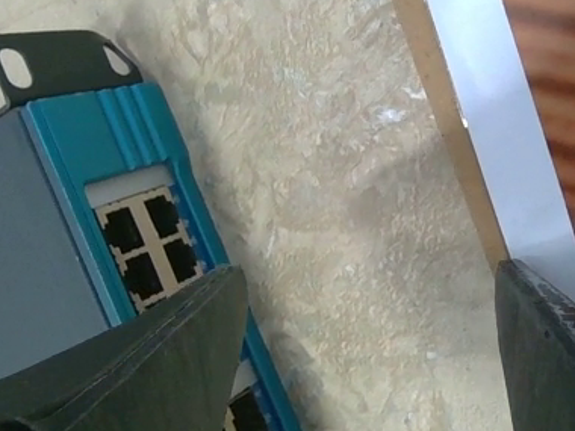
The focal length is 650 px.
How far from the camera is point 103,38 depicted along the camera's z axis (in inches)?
8.33

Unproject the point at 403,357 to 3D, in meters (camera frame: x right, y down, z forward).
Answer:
(0.032, 0.039, 0.179)

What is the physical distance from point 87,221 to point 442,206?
9.4 centimetres

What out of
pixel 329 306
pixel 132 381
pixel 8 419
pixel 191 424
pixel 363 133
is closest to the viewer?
pixel 8 419

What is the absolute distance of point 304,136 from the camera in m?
0.179

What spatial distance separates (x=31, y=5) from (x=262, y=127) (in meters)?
0.110

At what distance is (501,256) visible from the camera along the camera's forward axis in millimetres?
147

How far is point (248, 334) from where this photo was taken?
0.689 ft

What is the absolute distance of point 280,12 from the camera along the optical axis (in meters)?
0.172

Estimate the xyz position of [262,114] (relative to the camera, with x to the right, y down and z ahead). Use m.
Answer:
(-0.006, -0.029, 0.186)

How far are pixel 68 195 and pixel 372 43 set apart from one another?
0.089 meters

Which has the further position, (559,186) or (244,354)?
(244,354)

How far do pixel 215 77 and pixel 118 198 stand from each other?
0.044m

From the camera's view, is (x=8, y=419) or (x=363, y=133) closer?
(x=8, y=419)

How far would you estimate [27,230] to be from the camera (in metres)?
0.197

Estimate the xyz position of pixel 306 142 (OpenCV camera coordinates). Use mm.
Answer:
(6, -20, 179)

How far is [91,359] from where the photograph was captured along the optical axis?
96 millimetres

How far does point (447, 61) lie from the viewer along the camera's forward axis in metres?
0.140

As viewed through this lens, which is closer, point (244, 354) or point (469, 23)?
point (469, 23)

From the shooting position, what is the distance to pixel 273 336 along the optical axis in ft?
0.690

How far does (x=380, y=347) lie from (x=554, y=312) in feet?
0.274

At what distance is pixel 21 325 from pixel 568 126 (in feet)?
0.559

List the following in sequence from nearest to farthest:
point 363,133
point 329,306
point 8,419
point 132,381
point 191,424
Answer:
point 8,419
point 132,381
point 191,424
point 363,133
point 329,306
